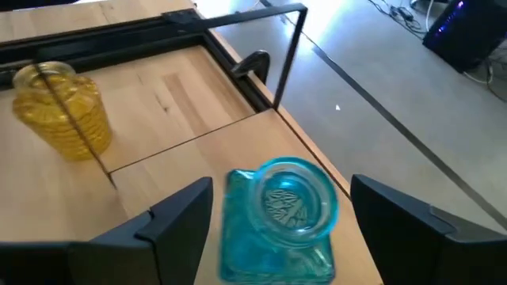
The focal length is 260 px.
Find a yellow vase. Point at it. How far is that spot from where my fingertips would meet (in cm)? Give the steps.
Where the fingertips would meet: pixel (284, 186), depth ≈ 10.9 cm
Yellow vase: pixel (37, 110), depth ≈ 23.5 cm
Forward = object depth - fingertip depth = 23.5 - 10.9 = 12.6 cm
Right of the fingertips ≈ -21.6 cm
Down from the fingertips ≈ -4.8 cm
Total distance = sqrt(forward^2 + right^2 + down^2) = sqrt(12.6^2 + (-21.6)^2 + (-4.8)^2) = 25.5 cm
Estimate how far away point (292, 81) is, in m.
1.767
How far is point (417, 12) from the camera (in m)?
2.692
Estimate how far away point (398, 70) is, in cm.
203.0
